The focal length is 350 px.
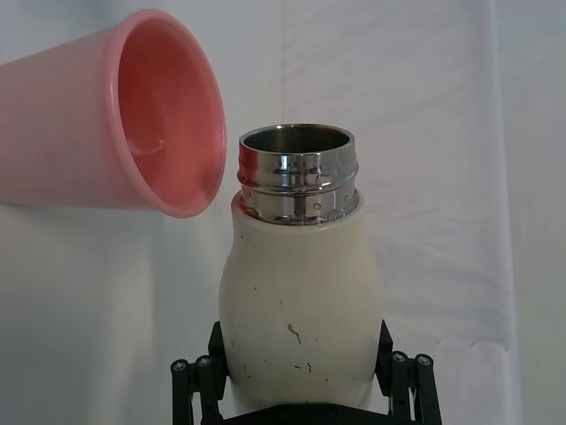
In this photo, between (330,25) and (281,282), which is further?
(330,25)

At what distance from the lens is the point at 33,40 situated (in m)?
0.15

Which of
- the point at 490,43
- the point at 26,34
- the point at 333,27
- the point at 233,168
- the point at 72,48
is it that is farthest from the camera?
the point at 333,27

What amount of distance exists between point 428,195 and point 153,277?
358 mm

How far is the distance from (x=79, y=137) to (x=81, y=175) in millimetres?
12

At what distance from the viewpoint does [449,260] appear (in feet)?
1.43

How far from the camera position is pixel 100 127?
8.9 cm

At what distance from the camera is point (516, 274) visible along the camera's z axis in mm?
481

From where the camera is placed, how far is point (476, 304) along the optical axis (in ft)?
1.38

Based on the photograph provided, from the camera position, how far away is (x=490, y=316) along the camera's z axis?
0.41 meters

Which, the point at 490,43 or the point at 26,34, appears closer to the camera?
the point at 26,34

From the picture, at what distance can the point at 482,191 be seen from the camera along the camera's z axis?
432 mm

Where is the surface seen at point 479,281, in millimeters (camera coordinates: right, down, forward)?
(237, 77, 422)

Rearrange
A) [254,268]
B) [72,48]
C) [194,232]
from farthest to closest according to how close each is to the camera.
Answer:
1. [194,232]
2. [254,268]
3. [72,48]

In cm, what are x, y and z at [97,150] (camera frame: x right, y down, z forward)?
(-5.0, -1.8, 9.2)

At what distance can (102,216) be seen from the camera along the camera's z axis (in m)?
0.19

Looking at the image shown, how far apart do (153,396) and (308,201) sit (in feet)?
0.61

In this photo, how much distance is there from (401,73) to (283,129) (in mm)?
398

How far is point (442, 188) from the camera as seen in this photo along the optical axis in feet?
1.46

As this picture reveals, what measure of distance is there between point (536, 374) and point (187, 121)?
0.55 m

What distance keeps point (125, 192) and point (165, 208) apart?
12mm

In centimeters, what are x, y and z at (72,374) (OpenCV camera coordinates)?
(-10.2, 7.5, 16.5)

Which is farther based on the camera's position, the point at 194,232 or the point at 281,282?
the point at 194,232
